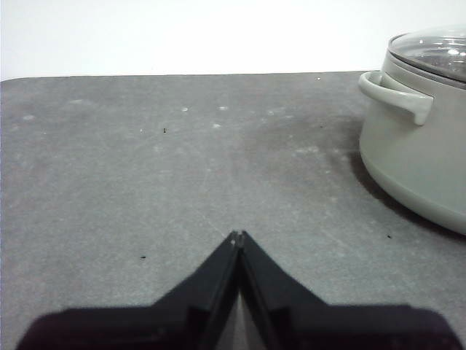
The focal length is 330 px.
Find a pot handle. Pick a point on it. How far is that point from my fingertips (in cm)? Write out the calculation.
Where the fingertips would meet: at (238, 242), depth: about 13.3 cm
Pot handle: at (408, 100), depth: about 26.1 cm
Forward = object depth - fingertip depth = 26.1 - 13.3 = 12.8 cm
Right of the fingertips: about 13.4 cm
Down from the fingertips: about -8.6 cm
Total distance = sqrt(forward^2 + right^2 + down^2) = sqrt(12.8^2 + 13.4^2 + (-8.6)^2) = 20.4 cm
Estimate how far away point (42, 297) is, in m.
0.241
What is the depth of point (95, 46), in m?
0.665
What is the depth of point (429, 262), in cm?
27.6
